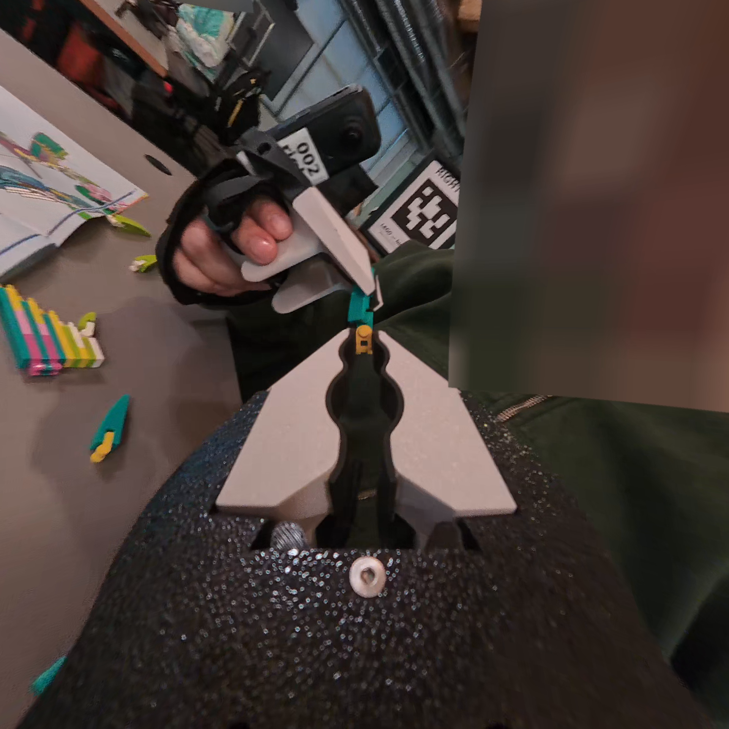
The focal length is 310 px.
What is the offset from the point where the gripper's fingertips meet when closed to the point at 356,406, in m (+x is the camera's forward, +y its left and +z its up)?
(0.110, 0.007, -0.051)

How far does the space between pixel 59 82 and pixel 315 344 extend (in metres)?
0.455

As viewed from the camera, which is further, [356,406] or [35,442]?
[356,406]

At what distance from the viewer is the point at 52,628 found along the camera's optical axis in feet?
0.349

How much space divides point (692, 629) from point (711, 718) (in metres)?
0.040

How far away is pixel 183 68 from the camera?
7.290ft

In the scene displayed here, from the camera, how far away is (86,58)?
6.396ft

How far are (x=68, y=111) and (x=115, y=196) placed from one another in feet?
0.504

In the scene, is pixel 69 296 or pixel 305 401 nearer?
pixel 305 401

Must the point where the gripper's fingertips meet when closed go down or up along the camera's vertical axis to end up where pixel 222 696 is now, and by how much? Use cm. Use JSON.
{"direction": "down", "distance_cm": 5.7}

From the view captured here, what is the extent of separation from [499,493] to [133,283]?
0.972 ft

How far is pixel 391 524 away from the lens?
0.696 ft

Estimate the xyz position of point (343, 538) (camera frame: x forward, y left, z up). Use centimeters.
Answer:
(21.1, 1.5, -12.0)

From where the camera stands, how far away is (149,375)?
202mm

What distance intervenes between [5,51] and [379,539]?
620mm

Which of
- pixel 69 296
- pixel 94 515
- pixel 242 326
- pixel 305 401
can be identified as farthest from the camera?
pixel 242 326

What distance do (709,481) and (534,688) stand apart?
0.782 ft

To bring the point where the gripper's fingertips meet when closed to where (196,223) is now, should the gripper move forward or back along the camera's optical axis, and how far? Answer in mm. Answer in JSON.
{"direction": "forward", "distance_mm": 39}

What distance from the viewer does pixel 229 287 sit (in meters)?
0.210

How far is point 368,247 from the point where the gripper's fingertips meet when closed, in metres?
0.830

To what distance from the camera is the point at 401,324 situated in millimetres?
301

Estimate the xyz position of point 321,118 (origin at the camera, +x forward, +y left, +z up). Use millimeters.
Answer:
(214, 30, 172)

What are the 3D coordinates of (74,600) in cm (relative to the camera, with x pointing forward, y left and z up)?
(11.4, 10.8, -8.8)

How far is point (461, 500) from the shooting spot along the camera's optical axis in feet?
0.214

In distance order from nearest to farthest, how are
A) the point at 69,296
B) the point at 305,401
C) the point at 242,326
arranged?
the point at 305,401 < the point at 69,296 < the point at 242,326

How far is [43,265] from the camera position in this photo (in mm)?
197
